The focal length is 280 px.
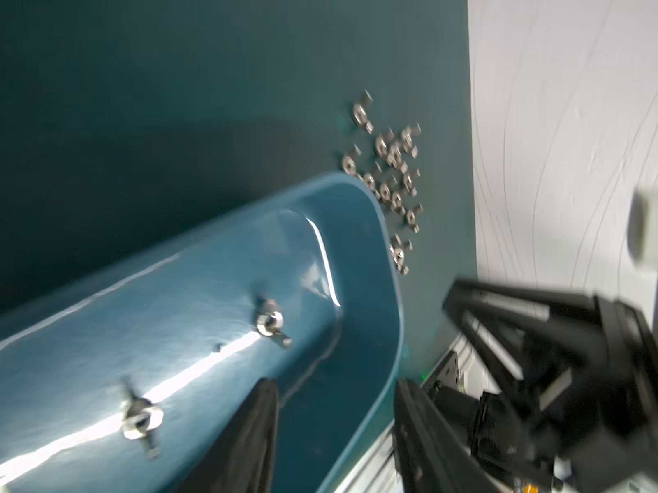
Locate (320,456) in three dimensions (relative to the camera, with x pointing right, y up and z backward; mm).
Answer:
(-5, -128, -183)

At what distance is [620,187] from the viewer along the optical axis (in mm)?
438

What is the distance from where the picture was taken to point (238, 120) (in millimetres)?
188

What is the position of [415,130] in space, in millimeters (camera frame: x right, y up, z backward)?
(113, 142, -352)

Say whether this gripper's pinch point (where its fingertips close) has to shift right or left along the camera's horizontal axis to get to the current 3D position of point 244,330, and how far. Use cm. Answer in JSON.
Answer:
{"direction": "left", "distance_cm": 6.2}

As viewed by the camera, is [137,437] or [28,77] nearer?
[28,77]

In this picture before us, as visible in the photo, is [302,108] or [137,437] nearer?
[137,437]

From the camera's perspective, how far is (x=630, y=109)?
1.335 ft

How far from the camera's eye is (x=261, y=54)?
19.7 centimetres

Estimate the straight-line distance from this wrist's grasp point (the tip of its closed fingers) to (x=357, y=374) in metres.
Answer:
0.142

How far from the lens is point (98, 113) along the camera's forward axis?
13.8cm

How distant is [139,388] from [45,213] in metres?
0.093

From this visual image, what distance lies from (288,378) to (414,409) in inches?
6.61

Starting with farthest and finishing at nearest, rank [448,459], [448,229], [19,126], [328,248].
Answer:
[448,229], [328,248], [19,126], [448,459]

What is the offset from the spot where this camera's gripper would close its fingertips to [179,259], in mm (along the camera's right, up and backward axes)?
(-90, 42, -68)

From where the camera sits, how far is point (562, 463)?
13.9cm

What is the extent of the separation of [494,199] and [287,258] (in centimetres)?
52.0

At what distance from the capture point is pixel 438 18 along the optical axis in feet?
1.284

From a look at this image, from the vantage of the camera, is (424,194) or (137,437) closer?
(137,437)

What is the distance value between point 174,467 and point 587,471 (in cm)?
22.3

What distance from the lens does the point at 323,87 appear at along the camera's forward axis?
0.786 ft

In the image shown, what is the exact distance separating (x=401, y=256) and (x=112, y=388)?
0.931 ft

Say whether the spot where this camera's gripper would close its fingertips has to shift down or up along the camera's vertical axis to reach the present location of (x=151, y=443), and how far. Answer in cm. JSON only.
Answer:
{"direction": "down", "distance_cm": 5.5}

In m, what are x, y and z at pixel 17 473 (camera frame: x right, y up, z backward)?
(-0.134, -0.092, -0.126)

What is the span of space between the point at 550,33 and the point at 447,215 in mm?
336

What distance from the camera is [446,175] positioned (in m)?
0.431

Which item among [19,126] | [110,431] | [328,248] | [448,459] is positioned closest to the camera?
[448,459]
